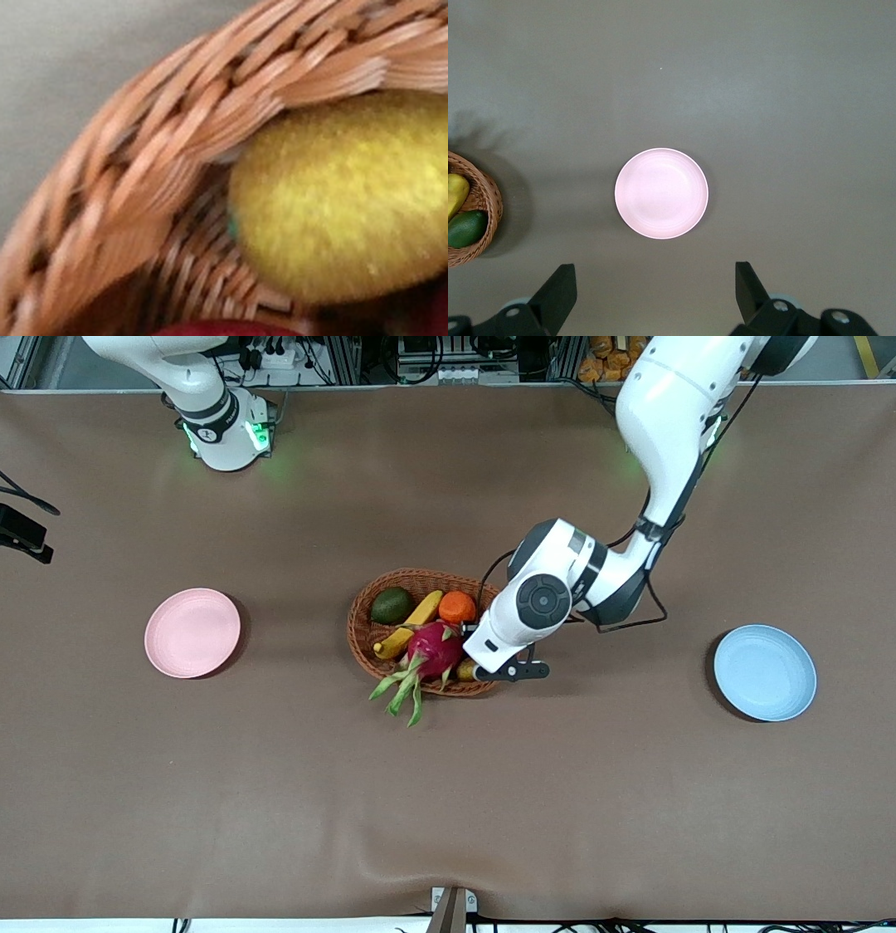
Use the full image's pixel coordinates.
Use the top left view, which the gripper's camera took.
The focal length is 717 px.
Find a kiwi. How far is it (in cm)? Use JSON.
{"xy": [371, 194], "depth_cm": 15.0}
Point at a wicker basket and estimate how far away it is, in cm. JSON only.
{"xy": [231, 76], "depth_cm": 14.0}
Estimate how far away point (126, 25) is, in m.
0.192
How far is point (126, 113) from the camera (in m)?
0.138
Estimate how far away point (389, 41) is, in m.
0.141
